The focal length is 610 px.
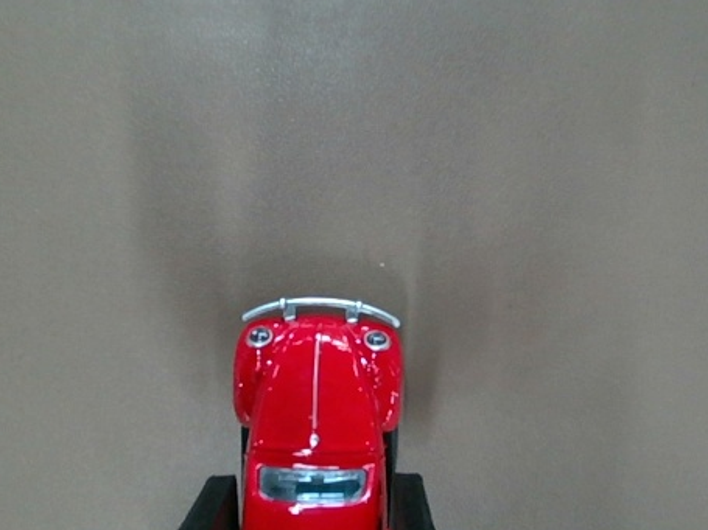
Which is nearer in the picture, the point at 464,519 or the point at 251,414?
the point at 251,414

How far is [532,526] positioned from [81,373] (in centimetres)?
14.4

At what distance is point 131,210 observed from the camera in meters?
0.17

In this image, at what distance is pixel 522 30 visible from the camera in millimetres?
168

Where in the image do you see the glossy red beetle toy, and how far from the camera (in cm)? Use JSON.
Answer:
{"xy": [313, 414], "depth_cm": 14.7}

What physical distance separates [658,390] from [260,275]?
124 mm

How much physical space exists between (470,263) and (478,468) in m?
0.06

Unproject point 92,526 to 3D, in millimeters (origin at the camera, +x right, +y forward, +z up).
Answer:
(-80, 182, -80)

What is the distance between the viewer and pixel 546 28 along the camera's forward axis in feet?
0.55

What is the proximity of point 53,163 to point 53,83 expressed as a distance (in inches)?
0.87

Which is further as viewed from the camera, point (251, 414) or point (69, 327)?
point (69, 327)

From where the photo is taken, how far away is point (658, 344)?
178 millimetres

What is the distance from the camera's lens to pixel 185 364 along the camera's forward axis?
0.580ft

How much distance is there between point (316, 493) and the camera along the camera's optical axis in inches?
5.54

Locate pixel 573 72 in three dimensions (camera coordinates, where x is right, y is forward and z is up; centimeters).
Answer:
(6.1, 16.9, 5.4)

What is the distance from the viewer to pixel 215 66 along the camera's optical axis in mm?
168

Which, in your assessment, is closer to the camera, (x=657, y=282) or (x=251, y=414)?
(x=251, y=414)

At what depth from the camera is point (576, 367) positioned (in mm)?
178
